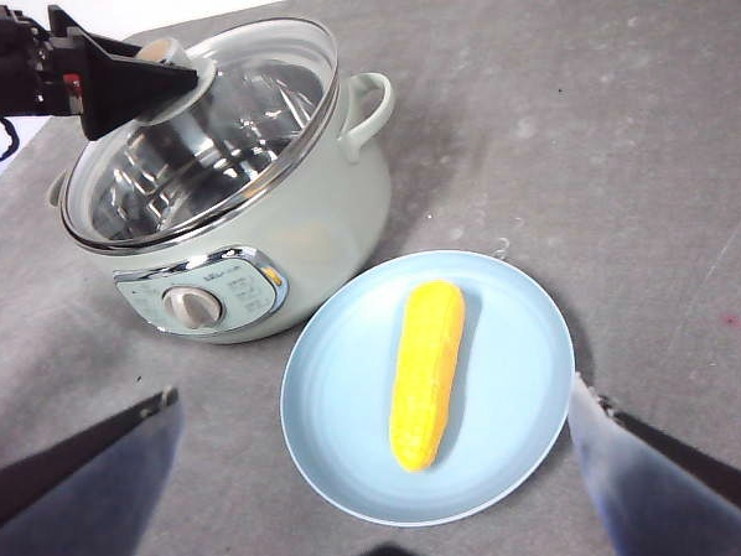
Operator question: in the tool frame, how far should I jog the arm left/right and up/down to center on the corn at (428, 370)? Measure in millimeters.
To line the gripper up with the corn at (428, 370) in its own frame, it should move 30 millimeters to the right and 98 millimeters down.
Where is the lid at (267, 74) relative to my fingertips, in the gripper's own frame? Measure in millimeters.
In the end effector's own frame, reaching the lid at (267, 74) takes a move of 98 millimeters to the left, 75 millimeters up and 415 millimeters forward.
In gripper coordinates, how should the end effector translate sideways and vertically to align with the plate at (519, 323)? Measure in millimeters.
Move 97 millimeters to the right and 85 millimeters down.
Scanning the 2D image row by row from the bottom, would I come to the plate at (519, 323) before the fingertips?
No.
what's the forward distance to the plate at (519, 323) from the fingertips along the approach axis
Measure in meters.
Around 0.236 meters forward.
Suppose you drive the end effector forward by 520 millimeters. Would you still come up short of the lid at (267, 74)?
No
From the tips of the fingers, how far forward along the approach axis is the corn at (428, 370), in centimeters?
Around 19.2 centimeters to go.
